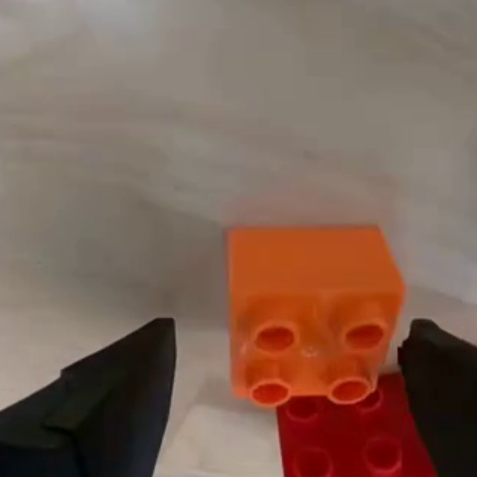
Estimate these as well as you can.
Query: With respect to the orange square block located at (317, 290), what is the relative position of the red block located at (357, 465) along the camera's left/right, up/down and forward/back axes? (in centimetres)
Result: 1.3 centimeters to the right, then 4.2 centimeters down, then 2.5 centimeters forward
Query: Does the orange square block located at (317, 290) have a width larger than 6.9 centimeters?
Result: No
